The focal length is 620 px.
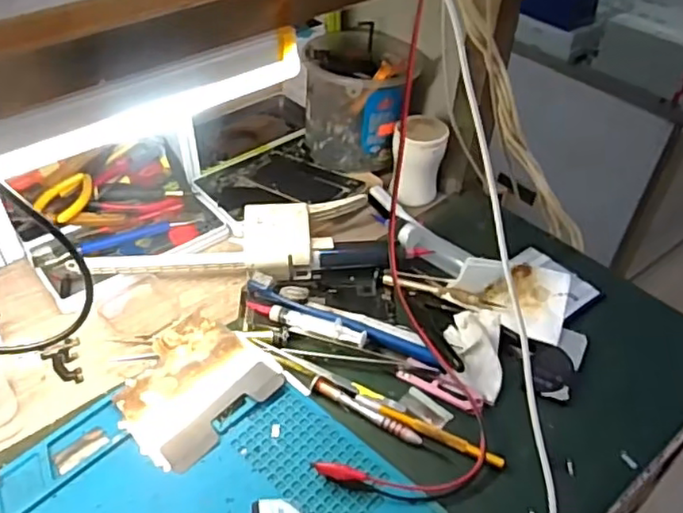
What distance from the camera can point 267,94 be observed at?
0.82m

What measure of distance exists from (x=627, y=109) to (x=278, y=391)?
929 mm

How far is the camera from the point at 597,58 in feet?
3.84

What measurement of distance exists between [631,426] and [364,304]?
0.23m

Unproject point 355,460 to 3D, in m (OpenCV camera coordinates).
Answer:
(0.010, 0.147, 0.450)

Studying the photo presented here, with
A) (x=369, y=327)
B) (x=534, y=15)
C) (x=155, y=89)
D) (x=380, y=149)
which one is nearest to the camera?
(x=155, y=89)

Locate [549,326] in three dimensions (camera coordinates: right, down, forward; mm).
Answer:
(176, 60, 540)

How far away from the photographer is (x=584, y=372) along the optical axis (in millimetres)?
510

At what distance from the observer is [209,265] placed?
1.860 feet

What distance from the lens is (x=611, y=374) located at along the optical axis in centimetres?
50.7

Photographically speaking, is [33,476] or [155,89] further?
[33,476]

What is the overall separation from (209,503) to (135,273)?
0.23 m

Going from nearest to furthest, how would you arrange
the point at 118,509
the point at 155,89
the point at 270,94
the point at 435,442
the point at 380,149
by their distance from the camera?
the point at 155,89
the point at 118,509
the point at 435,442
the point at 380,149
the point at 270,94

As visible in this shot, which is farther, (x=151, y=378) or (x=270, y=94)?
(x=270, y=94)

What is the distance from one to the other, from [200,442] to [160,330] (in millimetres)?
113

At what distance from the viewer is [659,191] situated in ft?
3.94

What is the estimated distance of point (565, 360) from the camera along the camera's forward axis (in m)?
0.52

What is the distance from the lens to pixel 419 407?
484mm

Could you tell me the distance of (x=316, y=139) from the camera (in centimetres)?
68.2

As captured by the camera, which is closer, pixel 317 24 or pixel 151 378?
pixel 151 378

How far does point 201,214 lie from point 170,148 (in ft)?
0.28

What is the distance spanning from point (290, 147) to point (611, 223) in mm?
789

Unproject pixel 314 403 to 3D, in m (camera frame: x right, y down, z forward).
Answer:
(-0.021, 0.113, 0.481)
